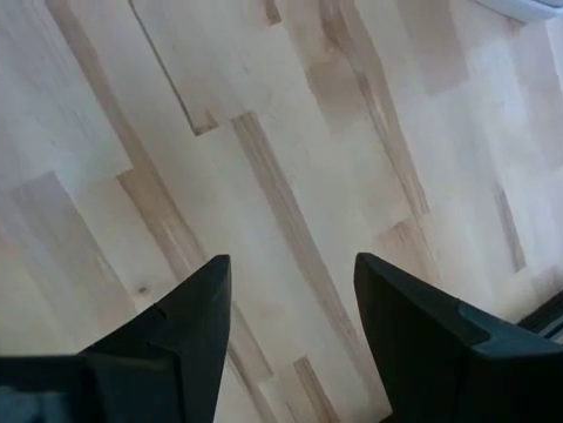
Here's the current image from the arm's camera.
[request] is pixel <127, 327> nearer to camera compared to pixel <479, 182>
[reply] Yes
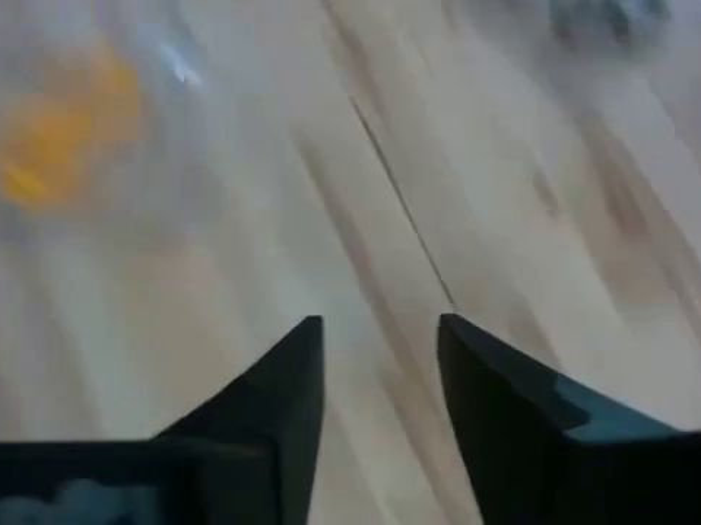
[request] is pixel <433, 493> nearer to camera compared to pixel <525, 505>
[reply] No
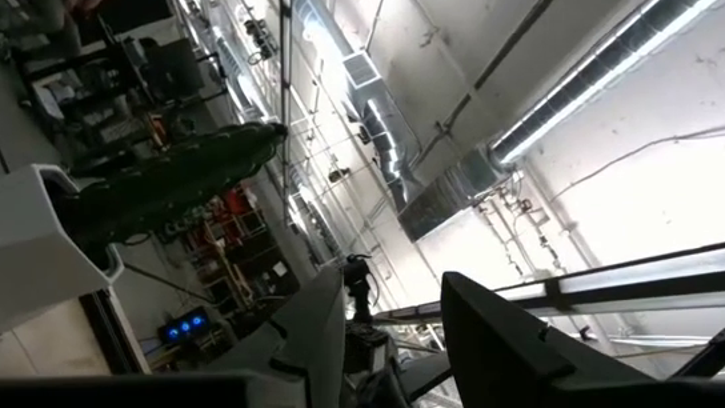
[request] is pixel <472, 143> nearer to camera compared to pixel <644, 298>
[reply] No
